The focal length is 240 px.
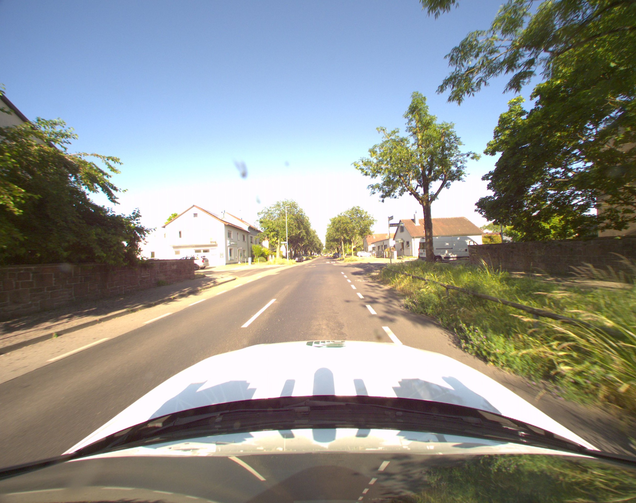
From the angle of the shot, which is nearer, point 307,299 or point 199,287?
point 307,299

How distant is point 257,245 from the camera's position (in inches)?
1893

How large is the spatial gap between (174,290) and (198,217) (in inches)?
1070

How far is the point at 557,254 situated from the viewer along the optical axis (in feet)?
32.5

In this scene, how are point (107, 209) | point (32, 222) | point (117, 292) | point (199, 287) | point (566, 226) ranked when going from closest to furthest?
point (32, 222) < point (107, 209) < point (117, 292) < point (199, 287) < point (566, 226)

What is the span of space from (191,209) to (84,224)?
2983cm

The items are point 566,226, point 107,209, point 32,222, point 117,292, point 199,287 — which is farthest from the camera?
point 566,226

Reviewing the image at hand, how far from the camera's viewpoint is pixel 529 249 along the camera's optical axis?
11246 mm

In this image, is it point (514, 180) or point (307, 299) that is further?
point (514, 180)

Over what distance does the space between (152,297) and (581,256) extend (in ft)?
54.1

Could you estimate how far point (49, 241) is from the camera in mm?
7125

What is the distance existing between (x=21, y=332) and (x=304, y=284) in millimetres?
8187

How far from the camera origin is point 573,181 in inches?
316

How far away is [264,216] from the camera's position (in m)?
45.6

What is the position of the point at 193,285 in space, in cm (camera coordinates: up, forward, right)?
(-184, 1248, -676)

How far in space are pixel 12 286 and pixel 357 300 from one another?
9598mm

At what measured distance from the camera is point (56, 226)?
734 centimetres

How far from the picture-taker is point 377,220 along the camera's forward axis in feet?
119

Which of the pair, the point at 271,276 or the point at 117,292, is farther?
the point at 271,276

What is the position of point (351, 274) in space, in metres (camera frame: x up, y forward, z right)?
(-1.51, 14.98, 1.84)

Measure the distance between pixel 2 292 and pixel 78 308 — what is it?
158 centimetres

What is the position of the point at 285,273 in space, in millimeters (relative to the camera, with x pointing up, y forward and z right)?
(-1669, 16977, -2663)

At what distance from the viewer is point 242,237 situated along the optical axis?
44.8 metres
